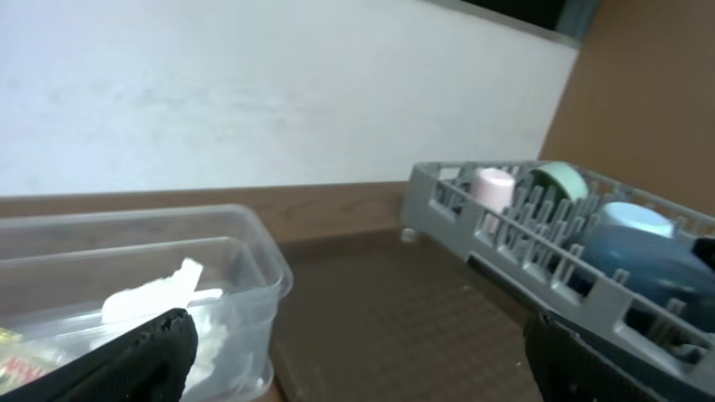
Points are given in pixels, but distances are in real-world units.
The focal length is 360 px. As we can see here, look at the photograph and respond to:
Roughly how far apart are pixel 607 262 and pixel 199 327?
1.496 ft

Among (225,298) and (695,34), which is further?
(695,34)

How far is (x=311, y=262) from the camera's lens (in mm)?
460

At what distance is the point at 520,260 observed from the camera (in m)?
0.450

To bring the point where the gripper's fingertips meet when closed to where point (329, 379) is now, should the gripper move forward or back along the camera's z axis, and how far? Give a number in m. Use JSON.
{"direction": "forward", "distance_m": 0.217}

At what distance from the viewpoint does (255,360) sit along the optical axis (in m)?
0.289

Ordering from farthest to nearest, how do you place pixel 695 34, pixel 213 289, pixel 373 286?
pixel 695 34, pixel 373 286, pixel 213 289

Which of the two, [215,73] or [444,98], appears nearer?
[215,73]

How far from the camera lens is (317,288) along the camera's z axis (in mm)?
420

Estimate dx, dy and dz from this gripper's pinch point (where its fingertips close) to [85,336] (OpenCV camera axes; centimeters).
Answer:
(-15.1, 4.1, 10.3)

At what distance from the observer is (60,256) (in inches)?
11.34

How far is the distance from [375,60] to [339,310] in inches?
18.23

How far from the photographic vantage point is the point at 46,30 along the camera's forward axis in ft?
1.390

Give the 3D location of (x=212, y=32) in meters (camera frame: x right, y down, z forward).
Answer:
(-0.210, -0.240, 0.511)

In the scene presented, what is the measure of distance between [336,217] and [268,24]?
0.315 metres

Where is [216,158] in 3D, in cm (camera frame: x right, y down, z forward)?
(-23.4, -7.1, 58.6)

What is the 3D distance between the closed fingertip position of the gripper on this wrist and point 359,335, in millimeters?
288

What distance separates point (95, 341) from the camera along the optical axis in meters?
0.202

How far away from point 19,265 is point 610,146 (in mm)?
1091

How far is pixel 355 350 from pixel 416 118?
1.764ft

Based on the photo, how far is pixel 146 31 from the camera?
0.472 m

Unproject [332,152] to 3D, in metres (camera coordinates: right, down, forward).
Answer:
(-0.054, -0.095, 0.695)

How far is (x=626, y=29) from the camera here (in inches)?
33.53

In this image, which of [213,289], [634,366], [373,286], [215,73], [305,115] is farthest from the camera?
[305,115]

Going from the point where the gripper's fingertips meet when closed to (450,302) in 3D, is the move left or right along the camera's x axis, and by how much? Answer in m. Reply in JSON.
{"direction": "right", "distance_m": 0.111}

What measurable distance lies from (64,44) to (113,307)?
35.0cm

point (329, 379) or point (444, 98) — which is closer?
point (329, 379)
